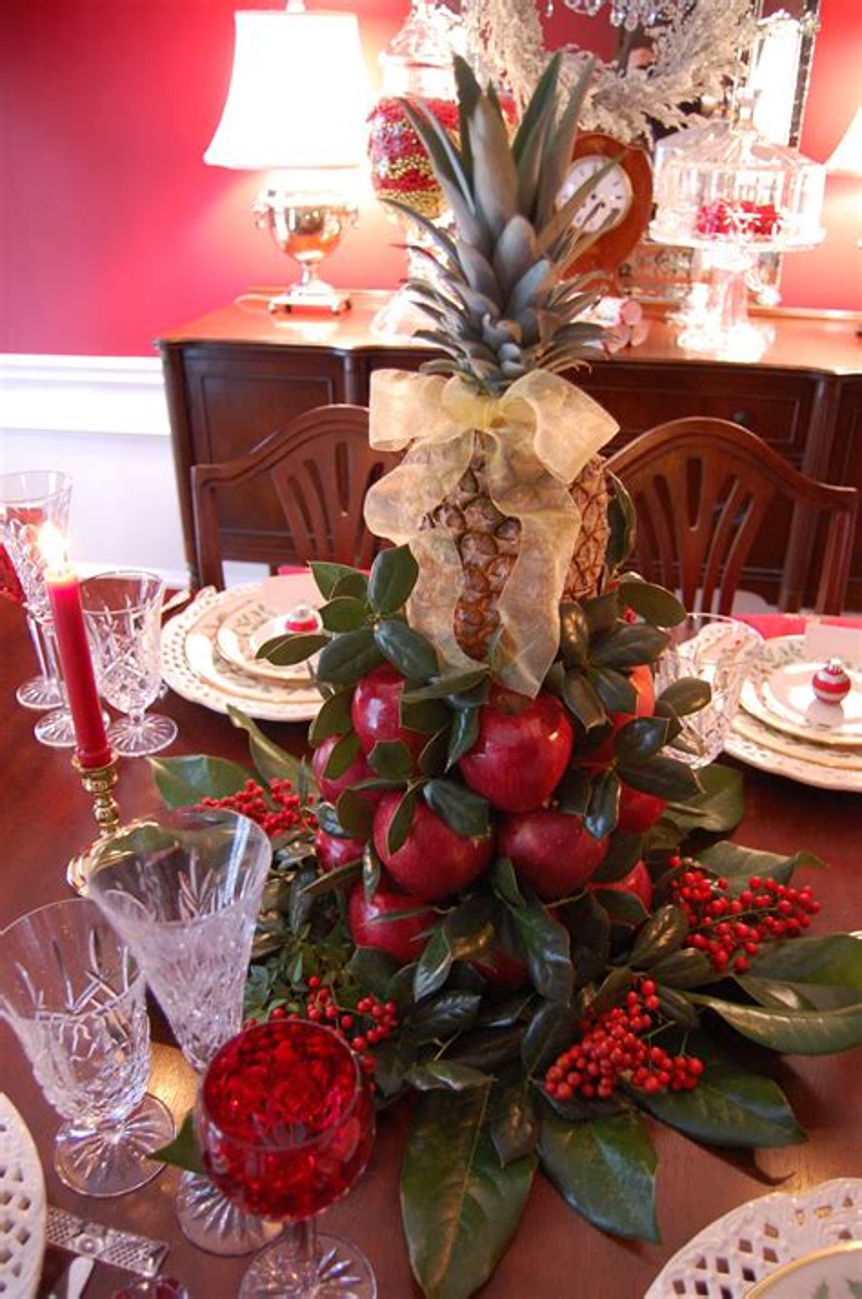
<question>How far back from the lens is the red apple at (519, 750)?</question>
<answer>85.5 cm</answer>
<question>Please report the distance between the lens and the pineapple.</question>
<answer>87.8 cm</answer>
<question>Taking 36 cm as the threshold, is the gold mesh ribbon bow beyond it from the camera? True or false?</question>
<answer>true</answer>
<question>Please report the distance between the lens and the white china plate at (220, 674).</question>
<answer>128.6 cm</answer>
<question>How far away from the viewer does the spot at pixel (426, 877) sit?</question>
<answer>87.7 cm</answer>
